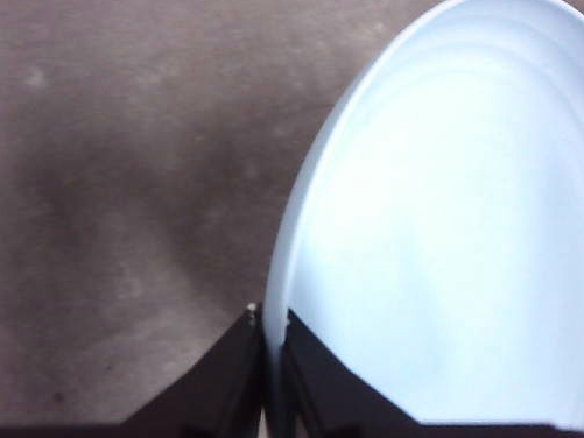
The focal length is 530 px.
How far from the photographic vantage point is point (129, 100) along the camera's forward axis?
35.4 cm

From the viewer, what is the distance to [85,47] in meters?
0.360

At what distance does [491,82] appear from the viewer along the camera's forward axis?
0.184 m

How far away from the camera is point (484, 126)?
186 millimetres

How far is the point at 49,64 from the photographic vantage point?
349 mm

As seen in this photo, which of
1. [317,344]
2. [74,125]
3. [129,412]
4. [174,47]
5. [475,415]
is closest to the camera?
[317,344]

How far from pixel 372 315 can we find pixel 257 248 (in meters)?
0.179

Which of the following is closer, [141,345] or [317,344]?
[317,344]

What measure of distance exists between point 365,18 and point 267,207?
190 mm

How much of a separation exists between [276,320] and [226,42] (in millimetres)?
318

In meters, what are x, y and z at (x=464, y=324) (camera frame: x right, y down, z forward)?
(0.059, 0.036, 0.186)

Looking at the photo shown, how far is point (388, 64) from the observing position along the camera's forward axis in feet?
0.507

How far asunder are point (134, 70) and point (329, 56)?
14.6 cm

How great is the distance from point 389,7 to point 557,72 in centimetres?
27.2

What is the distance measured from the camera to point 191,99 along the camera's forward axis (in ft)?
1.201

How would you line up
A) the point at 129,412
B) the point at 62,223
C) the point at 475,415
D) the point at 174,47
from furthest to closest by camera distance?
the point at 174,47 > the point at 62,223 > the point at 129,412 > the point at 475,415

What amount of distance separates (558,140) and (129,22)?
29.7 centimetres

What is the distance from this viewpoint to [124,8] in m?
0.378

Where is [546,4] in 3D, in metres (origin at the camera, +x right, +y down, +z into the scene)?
(0.082, -0.070, 0.176)

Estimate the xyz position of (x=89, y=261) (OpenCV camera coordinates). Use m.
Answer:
(-0.121, 0.025, 0.310)

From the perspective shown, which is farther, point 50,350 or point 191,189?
point 191,189

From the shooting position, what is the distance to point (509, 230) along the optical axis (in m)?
0.197

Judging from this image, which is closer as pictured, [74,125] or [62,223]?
[62,223]
